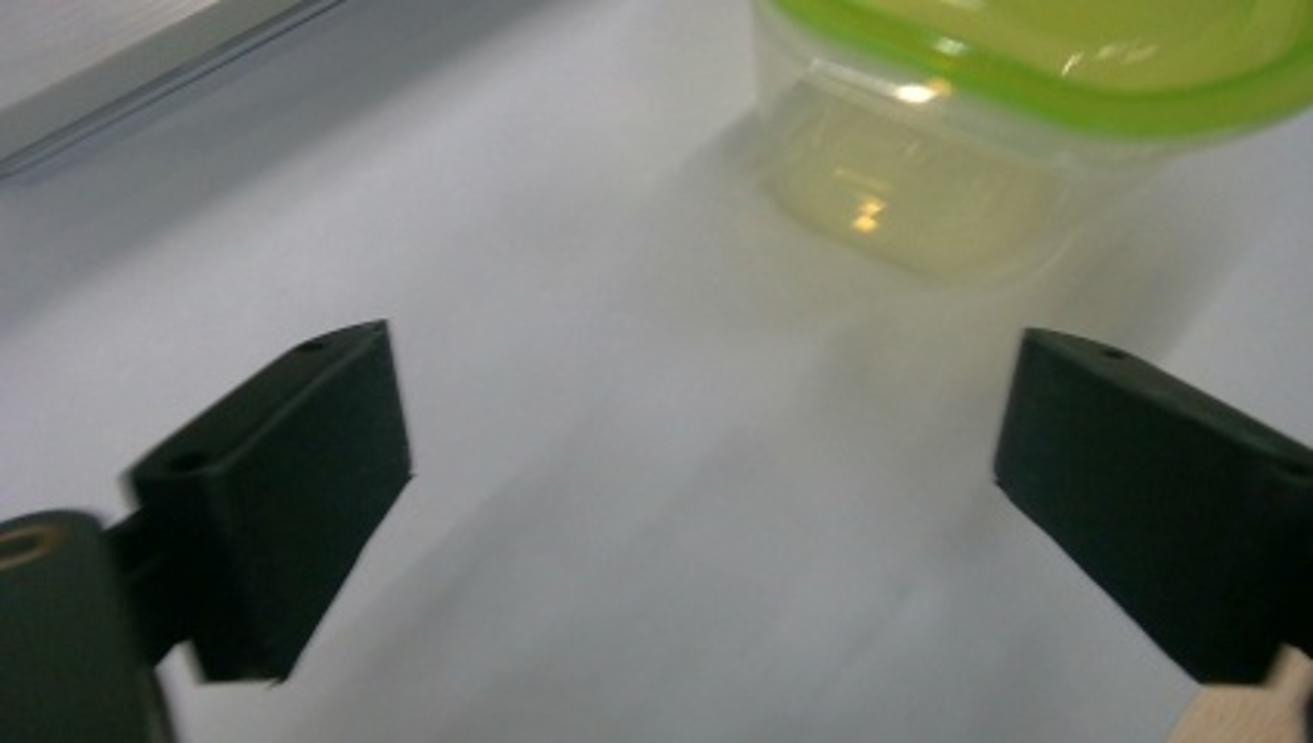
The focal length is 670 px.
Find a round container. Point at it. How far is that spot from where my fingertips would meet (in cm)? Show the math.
Where the fingertips would meet: pixel (716, 383), depth ≈ 11.2 cm
Round container: pixel (964, 116), depth ≈ 17.1 cm
Ahead = object depth − fingertip depth = 17.1 − 11.2 = 5.9 cm
Right of the fingertips ≈ 6.9 cm
Down from the fingertips ≈ -6.7 cm
Straight-line distance = √(ahead² + right² + down²) = √(5.9² + 6.9² + (-6.7)²) = 11.3 cm
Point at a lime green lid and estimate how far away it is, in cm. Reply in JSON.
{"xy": [1131, 69], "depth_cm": 17.8}
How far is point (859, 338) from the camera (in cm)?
14.4
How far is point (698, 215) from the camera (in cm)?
15.7
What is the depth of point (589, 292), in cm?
14.8
